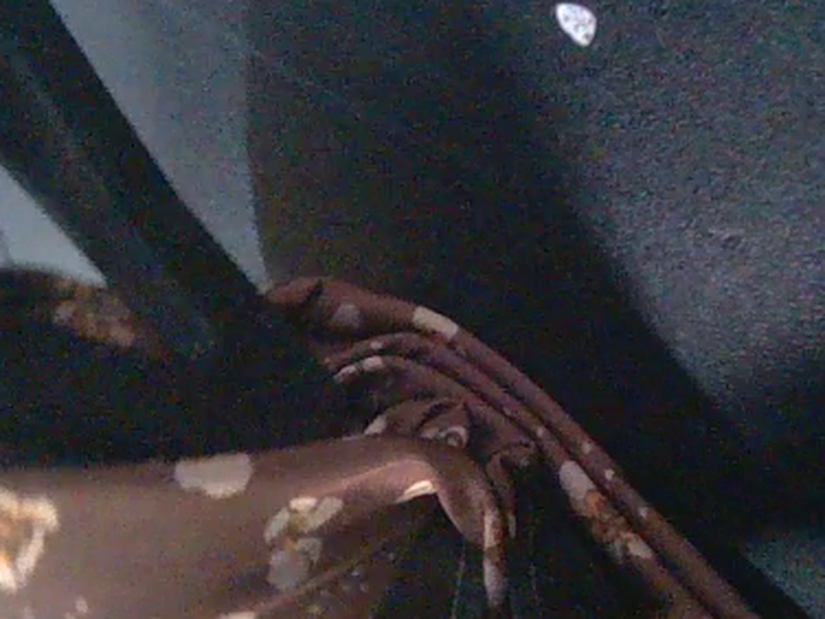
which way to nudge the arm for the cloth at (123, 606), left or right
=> left
